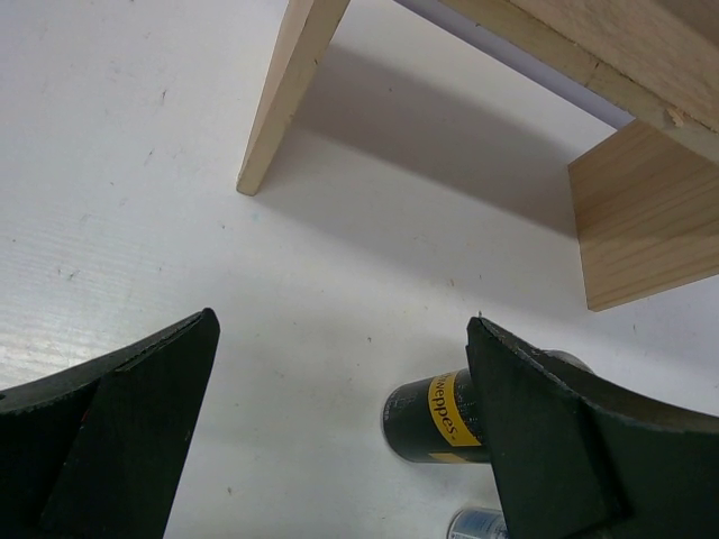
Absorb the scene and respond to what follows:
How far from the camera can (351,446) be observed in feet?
1.008

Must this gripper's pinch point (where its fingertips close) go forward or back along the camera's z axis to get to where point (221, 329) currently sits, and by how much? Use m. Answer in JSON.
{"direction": "forward", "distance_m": 0.147}

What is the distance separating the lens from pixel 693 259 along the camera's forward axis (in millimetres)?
391

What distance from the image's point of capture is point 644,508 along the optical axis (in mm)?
61

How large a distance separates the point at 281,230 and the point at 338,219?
53 mm

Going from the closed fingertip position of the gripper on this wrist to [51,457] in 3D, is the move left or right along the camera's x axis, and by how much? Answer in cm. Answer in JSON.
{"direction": "left", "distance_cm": 4.4}

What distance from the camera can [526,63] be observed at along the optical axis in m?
0.576

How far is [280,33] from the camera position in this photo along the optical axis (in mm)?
406

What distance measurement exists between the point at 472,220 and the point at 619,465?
39.4 cm

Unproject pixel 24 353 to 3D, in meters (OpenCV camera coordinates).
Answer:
(-0.187, 0.045, 0.243)

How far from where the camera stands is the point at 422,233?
40.6 cm

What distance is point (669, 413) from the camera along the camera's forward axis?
0.071m

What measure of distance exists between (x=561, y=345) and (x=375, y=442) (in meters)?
0.230

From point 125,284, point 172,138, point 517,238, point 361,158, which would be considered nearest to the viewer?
point 125,284

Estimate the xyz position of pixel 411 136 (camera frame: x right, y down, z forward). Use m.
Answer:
(0.055, -0.138, 0.445)

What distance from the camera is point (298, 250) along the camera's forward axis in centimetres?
34.3

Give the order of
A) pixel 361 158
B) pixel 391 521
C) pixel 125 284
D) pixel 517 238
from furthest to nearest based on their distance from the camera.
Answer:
pixel 517 238 → pixel 361 158 → pixel 391 521 → pixel 125 284

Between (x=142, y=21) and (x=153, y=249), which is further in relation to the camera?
(x=142, y=21)

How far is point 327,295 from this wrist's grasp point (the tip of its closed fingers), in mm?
192

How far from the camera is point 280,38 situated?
1.241ft

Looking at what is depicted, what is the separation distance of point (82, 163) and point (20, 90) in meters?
0.064

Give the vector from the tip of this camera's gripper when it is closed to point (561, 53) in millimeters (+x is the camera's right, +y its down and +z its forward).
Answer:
(103, -122, 58)

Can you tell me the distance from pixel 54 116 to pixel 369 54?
30.0 cm

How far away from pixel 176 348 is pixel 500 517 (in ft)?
0.905

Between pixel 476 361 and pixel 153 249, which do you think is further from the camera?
pixel 153 249

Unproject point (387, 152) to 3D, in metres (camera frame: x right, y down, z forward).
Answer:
(0.028, -0.116, 0.422)

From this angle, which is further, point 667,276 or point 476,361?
point 667,276
